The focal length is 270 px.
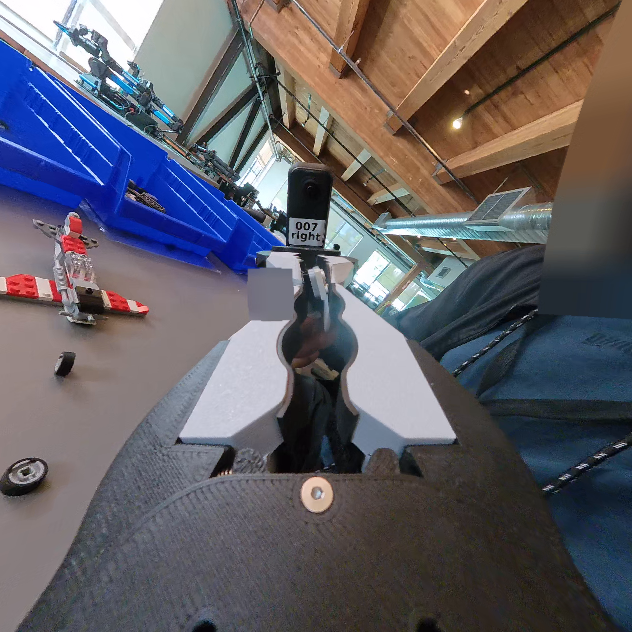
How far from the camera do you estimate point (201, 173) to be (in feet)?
7.903

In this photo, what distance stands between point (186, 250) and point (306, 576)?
54.1 centimetres

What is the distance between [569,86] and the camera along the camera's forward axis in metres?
2.390

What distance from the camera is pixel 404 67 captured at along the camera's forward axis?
3.514 metres

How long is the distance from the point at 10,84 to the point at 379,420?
27.74 inches

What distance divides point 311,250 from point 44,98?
481 mm

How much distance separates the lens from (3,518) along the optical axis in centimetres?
11.1

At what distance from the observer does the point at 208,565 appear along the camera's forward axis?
0.042 meters

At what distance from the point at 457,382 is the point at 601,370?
8.80 inches

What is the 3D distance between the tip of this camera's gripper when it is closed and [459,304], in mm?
279

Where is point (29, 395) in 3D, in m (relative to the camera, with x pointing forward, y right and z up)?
(0.152, -0.164, -0.045)

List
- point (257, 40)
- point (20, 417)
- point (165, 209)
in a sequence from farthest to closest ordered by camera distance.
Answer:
point (257, 40), point (165, 209), point (20, 417)

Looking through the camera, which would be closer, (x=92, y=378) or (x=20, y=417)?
(x=20, y=417)

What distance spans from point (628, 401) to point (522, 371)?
0.065 meters

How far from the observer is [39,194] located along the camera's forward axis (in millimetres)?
316

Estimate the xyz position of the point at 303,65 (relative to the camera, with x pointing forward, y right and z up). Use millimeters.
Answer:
(4171, -194, 3938)

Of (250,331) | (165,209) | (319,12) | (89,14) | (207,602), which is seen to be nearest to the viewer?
(207,602)

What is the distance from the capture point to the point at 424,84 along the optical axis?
314.0 cm

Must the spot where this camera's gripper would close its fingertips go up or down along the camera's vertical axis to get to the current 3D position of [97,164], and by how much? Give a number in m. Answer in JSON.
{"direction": "up", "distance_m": 0.184}

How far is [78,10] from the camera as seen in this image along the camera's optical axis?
2.458m

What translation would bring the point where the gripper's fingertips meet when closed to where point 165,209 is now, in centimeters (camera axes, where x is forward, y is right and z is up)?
(44.0, -33.6, 22.2)

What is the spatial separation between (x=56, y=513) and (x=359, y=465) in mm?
248

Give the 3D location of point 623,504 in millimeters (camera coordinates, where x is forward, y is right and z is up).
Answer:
(158, 184, -113)

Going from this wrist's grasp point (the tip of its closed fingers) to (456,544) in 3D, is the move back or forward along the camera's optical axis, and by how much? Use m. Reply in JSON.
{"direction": "back", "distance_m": 0.108}

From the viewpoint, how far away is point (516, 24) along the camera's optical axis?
2.299 meters

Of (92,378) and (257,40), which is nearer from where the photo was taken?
(92,378)

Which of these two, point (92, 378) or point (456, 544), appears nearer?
point (456, 544)
